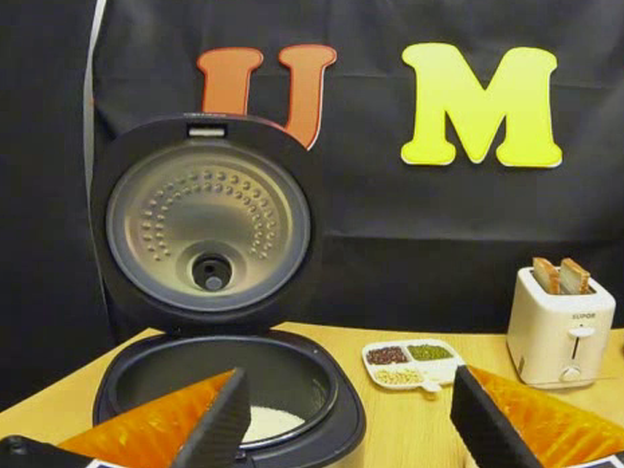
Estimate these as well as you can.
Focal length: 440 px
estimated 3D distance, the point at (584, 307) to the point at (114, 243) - 54.9 cm
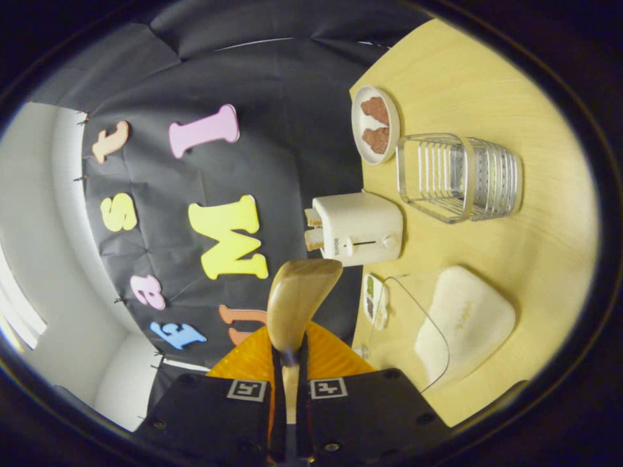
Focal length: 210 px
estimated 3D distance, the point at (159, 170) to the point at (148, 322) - 93.1 cm
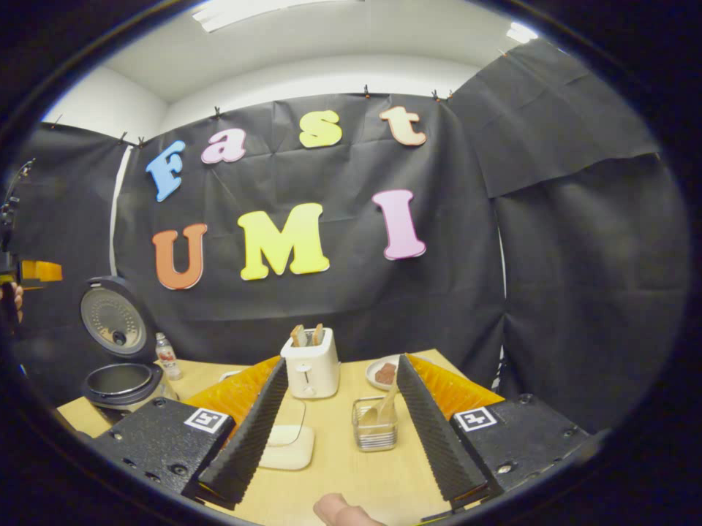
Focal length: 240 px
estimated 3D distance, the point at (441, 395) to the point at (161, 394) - 53.3 cm
